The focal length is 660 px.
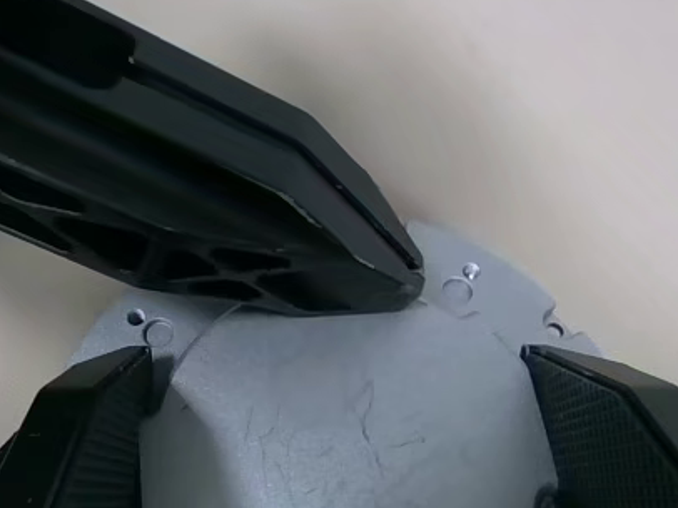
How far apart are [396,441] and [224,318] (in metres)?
0.031

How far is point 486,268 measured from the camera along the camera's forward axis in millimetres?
115

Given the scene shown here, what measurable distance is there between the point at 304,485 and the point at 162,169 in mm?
46

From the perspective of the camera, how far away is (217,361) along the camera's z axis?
3.77 inches

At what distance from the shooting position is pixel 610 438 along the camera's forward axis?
78 millimetres

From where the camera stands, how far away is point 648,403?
0.245ft

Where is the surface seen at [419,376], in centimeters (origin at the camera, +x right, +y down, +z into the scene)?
(1.2, 1.8, 9.8)

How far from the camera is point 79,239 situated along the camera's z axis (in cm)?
8.6

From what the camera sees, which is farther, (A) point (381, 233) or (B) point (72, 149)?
(A) point (381, 233)

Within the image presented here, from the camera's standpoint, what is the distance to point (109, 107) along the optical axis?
72 millimetres

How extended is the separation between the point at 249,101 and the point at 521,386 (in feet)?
0.184

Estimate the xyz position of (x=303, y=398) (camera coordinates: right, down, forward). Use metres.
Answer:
(-0.005, 0.021, 0.094)

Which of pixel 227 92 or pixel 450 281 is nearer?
pixel 227 92

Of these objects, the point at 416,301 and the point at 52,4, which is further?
the point at 416,301

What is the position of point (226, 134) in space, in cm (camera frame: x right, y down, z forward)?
(-1.4, -1.4, 8.0)

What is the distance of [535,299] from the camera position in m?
0.113

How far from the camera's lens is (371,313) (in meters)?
0.101

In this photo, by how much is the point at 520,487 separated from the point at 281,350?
0.038m

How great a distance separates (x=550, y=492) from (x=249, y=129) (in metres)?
0.063

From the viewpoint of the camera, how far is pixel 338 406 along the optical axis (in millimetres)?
94

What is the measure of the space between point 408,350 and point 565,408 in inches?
0.89
